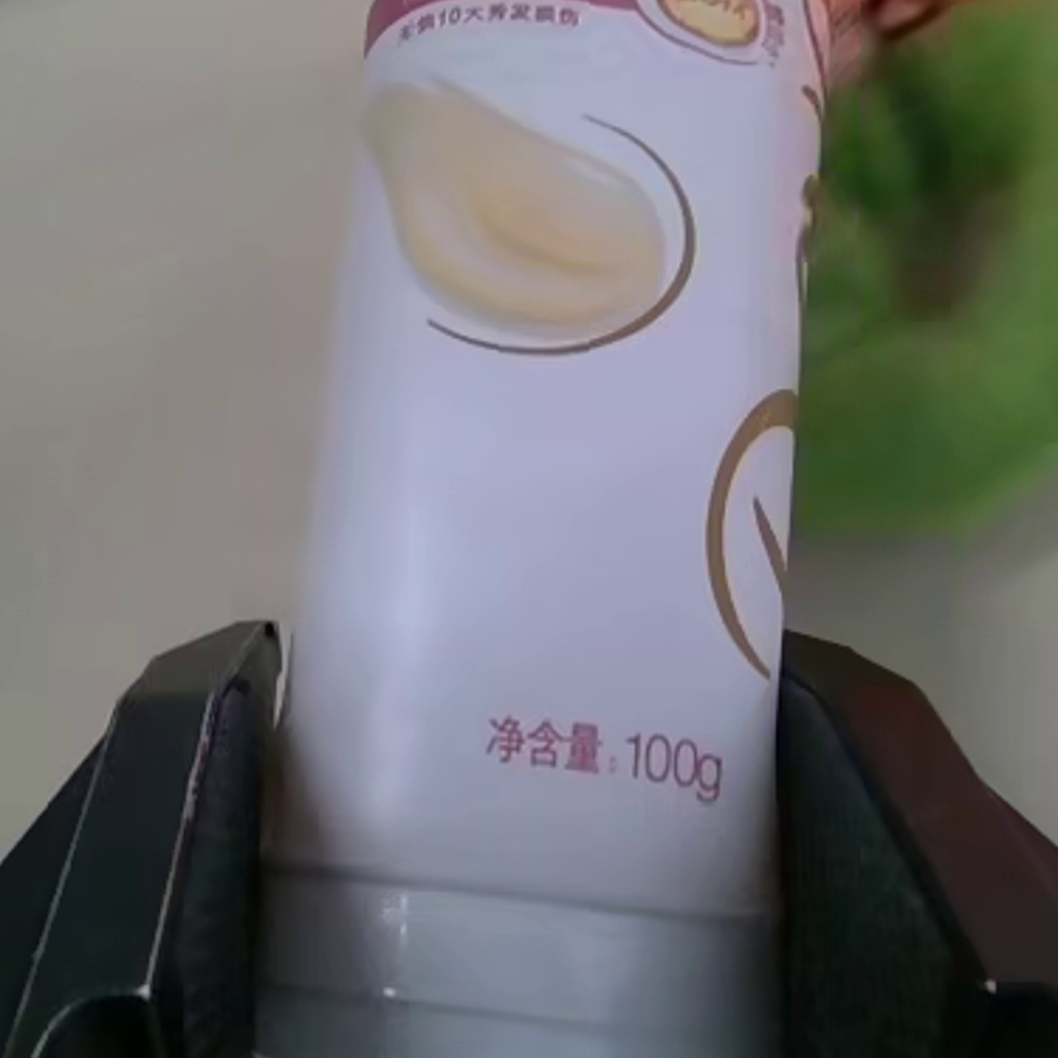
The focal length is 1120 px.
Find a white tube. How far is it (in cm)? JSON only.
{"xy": [517, 847], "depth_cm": 7.2}
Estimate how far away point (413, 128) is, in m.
0.091
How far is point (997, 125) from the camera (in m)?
0.131
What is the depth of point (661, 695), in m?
0.075
